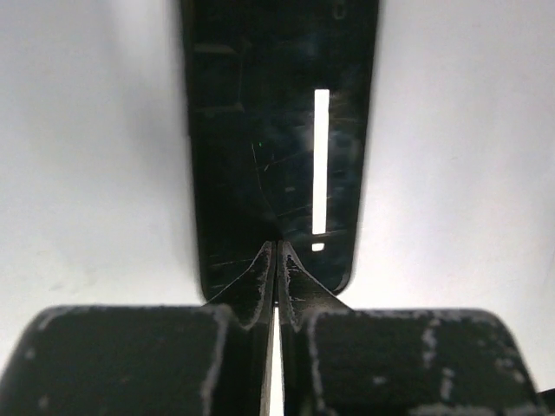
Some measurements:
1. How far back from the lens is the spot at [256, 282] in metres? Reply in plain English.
Maybe 0.10 m.
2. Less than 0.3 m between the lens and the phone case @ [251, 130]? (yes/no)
yes
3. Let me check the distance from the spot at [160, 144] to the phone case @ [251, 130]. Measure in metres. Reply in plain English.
The distance is about 0.04 m.
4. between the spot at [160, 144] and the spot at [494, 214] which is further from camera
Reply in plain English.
The more distant is the spot at [494, 214].
